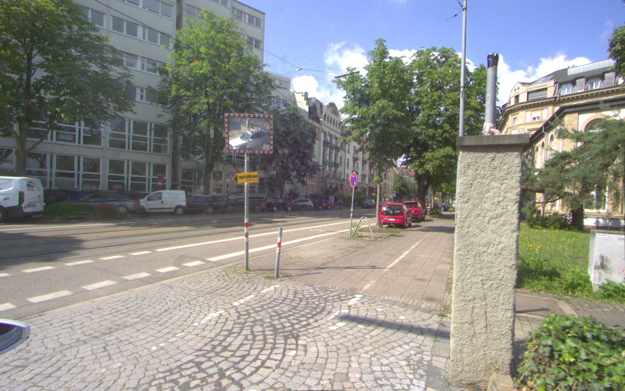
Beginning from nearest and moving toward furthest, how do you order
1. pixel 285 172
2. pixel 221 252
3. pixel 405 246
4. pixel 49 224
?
1. pixel 221 252
2. pixel 405 246
3. pixel 49 224
4. pixel 285 172

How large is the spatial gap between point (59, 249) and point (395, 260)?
8431 mm

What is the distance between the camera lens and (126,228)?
498 inches

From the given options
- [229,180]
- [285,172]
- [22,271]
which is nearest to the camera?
[22,271]

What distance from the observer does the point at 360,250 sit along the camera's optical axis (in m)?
9.83

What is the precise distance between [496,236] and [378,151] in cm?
1371

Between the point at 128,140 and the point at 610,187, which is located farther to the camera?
the point at 128,140

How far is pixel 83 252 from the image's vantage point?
25.5 feet

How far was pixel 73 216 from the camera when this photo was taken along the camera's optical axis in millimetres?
16220

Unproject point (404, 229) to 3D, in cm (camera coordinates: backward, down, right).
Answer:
(-1779, 153, 511)

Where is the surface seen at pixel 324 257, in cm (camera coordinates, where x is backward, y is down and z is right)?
(-858, 143, 32)

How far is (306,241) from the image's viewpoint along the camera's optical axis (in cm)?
1206

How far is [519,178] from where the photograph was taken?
2424 millimetres

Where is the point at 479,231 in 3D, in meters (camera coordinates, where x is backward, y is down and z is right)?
(-2.55, 0.23, 1.33)

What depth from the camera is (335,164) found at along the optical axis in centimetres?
6998

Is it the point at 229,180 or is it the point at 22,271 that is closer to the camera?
the point at 22,271

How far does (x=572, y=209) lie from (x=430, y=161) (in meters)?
11.6

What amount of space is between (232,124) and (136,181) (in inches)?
1119

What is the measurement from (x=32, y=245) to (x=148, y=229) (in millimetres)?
4521

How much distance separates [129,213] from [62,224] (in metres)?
5.08

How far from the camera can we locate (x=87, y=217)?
16476mm

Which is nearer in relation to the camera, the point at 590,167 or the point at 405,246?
the point at 405,246

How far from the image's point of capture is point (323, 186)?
61857 mm
